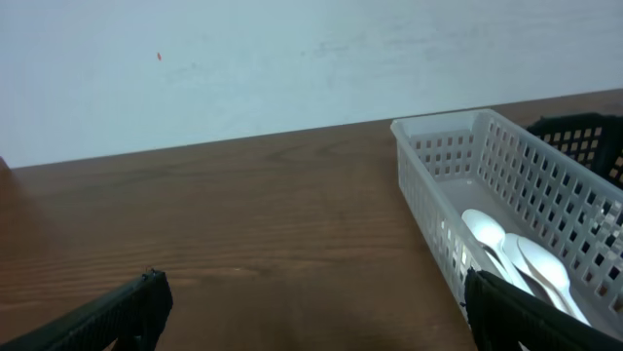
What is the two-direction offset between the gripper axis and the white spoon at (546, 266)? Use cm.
right: 20.3, down: 11.9
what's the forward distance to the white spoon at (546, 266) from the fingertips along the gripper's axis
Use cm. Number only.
14.0
